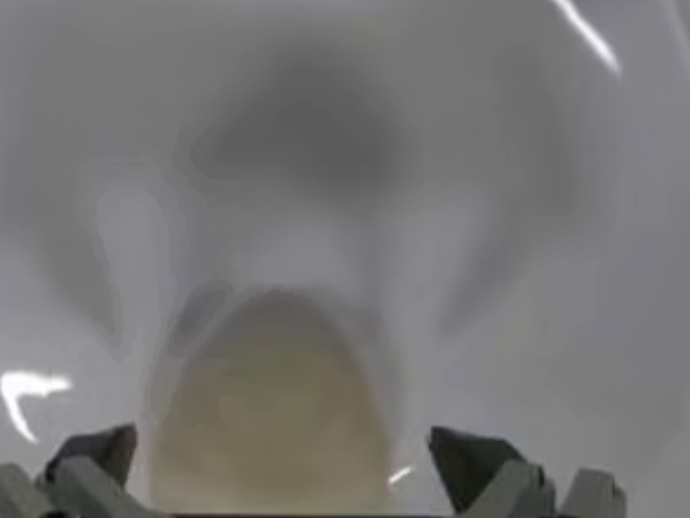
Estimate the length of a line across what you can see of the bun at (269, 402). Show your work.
True size: about 7.3 cm
Edges: (167, 401), (377, 405)
Apparent size = sqrt((377 - 167)^2 + (405 - 401)^2) = 210 px
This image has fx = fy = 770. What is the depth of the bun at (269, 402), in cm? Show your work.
Depth = focal length * true size / apparent size = 770 * 7.3 / 210 = 26.8 cm
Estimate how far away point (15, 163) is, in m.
0.254
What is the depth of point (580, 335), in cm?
27.5
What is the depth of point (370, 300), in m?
0.270
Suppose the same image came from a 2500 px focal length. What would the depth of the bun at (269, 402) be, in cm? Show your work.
Depth = focal length * true size / apparent size = 2500 * 7.3 / 210 = 86.9 cm
